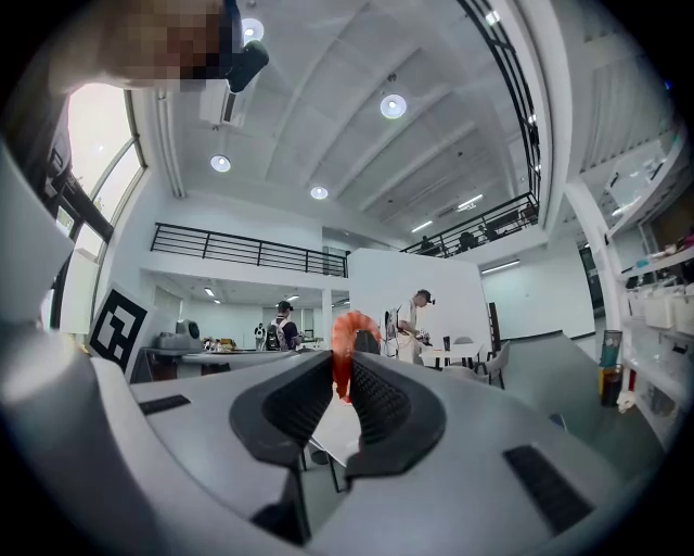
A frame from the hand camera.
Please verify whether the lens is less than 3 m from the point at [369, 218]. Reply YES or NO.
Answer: NO
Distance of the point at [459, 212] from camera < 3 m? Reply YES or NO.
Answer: NO
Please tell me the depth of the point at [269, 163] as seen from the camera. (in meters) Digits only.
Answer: 4.42
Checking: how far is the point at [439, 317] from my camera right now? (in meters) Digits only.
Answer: 3.00
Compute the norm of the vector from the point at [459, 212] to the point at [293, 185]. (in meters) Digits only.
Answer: 7.31
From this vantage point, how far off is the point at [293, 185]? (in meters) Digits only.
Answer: 5.53
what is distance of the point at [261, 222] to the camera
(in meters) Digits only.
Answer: 4.95
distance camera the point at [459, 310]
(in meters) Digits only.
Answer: 2.73
